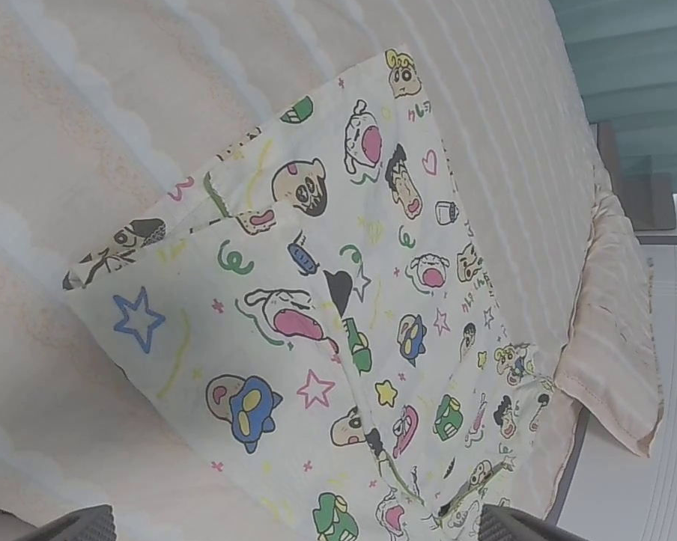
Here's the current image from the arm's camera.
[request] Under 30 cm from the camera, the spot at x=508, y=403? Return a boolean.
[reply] false
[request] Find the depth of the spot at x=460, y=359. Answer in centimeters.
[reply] 39.2 cm
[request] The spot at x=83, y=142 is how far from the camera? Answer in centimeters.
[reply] 15.5 cm
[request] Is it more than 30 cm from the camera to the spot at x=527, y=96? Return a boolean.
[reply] true
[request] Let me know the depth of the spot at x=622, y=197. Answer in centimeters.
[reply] 143.8 cm
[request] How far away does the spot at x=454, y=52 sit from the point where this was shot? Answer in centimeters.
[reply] 42.9 cm
